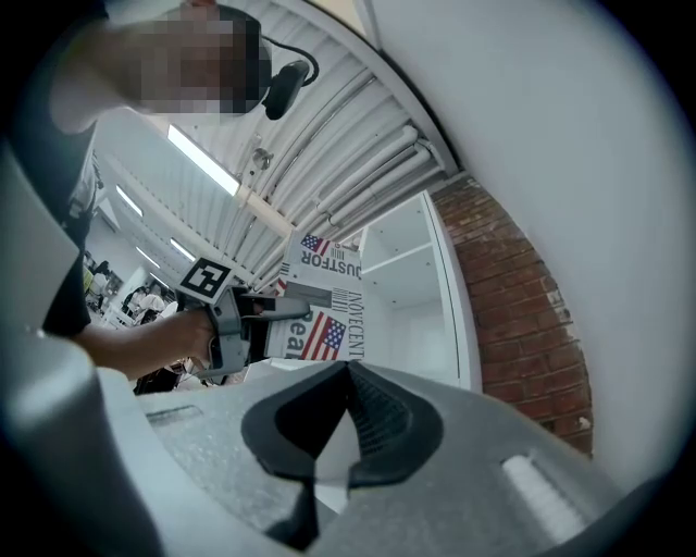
<question>Measured from the camera, is the surface at x=483, y=371 farther than the surface at x=198, y=242?</question>
<answer>no</answer>
<question>Give me the direct distance from the surface at x=361, y=219 to the book seen at x=321, y=300.</question>
<answer>1402 mm</answer>
<question>Camera-to-book seen at x=321, y=300 range?</question>
<answer>259 mm</answer>
<question>How far is the surface at x=263, y=390 from the surface at x=198, y=242?</question>
<answer>4536 mm</answer>
<question>What's the camera depth reading for the surface at x=412, y=362?</question>
<answer>482 mm</answer>
